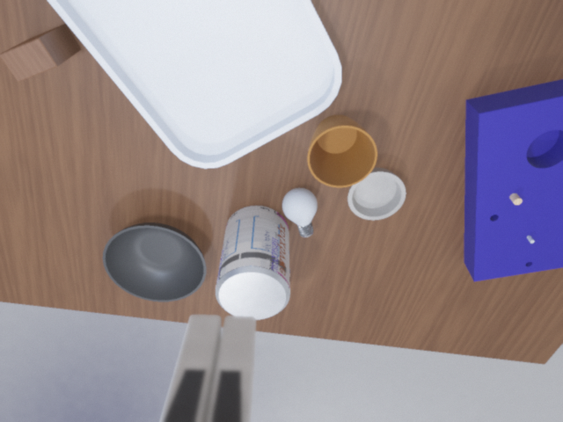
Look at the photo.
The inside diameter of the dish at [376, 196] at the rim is 2.1 in.
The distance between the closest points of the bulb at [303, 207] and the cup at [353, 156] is 1.4 in.
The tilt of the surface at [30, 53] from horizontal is 0°.
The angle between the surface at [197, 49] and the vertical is 90°.
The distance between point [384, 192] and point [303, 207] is 3.8 in.
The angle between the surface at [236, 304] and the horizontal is 0°.
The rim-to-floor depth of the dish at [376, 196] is 0.5 in.
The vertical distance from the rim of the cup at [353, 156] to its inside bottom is 1.9 in.
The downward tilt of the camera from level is 55°.
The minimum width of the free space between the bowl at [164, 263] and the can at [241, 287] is 1.0 in.
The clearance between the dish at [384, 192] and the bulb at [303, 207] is 1.3 in.
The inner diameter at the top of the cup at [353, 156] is 2.4 in.
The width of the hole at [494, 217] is 0.4 in.
